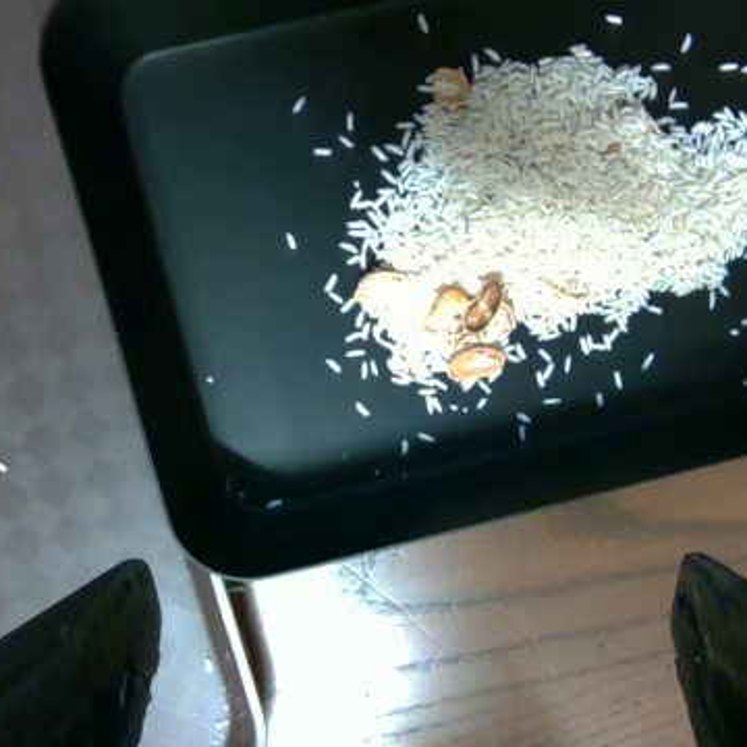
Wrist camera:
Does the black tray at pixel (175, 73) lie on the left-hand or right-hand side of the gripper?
Left
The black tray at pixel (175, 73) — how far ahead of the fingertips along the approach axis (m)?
Around 0.180 m
